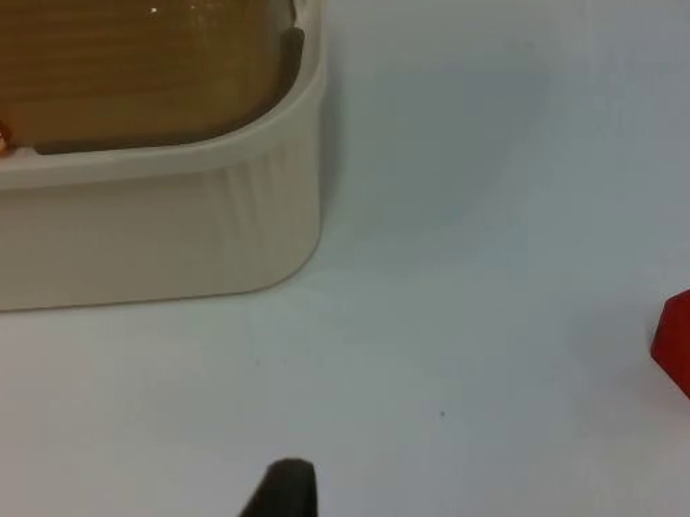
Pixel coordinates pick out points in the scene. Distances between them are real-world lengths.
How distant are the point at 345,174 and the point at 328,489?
0.237 meters

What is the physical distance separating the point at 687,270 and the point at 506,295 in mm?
106

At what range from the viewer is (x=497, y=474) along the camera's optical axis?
1.340ft

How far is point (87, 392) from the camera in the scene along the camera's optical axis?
1.535 ft

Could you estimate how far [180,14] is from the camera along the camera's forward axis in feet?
1.286

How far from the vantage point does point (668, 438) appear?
0.413 metres

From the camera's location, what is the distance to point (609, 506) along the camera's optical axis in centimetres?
39.2

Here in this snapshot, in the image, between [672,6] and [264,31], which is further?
[672,6]

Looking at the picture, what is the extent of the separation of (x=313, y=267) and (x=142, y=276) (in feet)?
0.341

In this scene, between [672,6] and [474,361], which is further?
[672,6]

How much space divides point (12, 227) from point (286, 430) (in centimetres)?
17.9

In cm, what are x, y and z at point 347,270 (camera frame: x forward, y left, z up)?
(51.3, -0.2, -0.7)

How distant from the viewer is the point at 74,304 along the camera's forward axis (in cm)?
50.3

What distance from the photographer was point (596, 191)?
0.538 metres

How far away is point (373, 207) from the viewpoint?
0.549m

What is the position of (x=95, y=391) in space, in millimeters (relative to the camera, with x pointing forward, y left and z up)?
(468, 140, -75)

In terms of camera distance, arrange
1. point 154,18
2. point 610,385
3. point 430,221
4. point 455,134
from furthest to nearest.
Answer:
1. point 455,134
2. point 430,221
3. point 610,385
4. point 154,18

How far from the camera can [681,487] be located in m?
0.394

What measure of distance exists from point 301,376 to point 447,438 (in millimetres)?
90

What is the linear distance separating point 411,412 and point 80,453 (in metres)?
0.177

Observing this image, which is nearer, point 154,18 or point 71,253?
point 154,18

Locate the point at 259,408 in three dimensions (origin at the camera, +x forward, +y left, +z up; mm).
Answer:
(449, 47, -82)

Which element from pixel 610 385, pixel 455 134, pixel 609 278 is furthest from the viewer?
pixel 455 134
